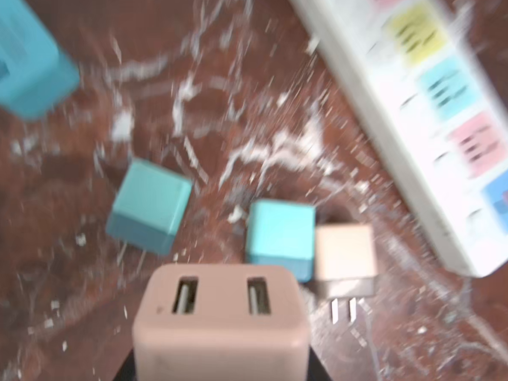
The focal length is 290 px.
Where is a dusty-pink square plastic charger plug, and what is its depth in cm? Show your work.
Position in the image: (220, 344)
Edges: (134, 353), (308, 353)
Size in pixels = 308 - 134 = 174 px
Actual size ≈ 3.8 cm
Depth = focal length * actual size / size in pixels = 290 * 3.8 / 174 = 6.3 cm
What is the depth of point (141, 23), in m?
0.213
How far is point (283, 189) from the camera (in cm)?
21.4
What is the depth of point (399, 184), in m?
0.216
